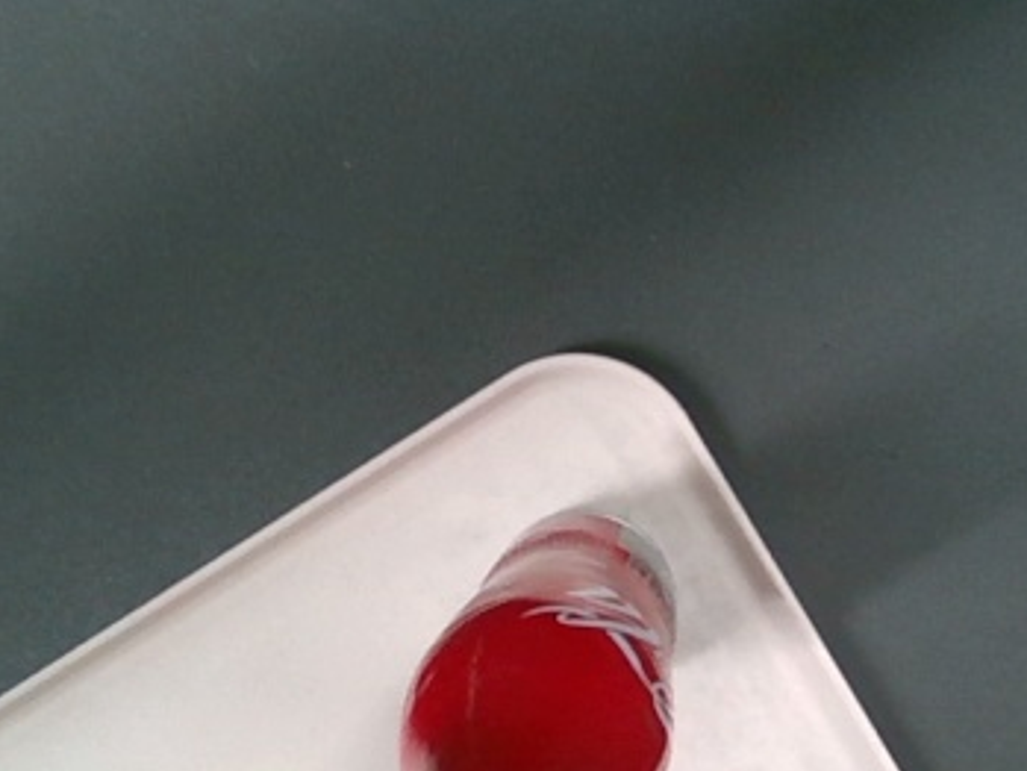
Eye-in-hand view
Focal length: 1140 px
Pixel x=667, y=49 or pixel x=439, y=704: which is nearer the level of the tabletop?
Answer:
pixel x=667, y=49
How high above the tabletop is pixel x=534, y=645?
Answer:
approx. 11.6 cm
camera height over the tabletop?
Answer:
approx. 30.8 cm
